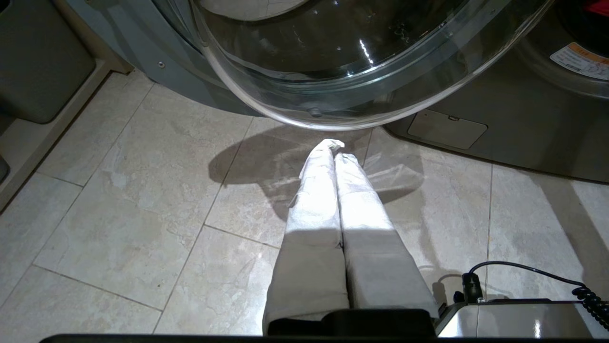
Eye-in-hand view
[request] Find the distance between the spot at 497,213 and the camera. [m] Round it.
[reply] It's roughly 0.80m from the lens.
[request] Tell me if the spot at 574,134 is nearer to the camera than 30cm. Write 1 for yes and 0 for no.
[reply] 0
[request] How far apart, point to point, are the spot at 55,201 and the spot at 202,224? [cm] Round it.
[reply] Estimated: 38cm.
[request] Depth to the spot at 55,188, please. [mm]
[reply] Looks like 788mm.
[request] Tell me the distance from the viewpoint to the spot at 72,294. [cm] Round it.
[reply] Approximately 68cm.
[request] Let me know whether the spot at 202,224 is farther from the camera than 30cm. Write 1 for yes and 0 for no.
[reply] 1
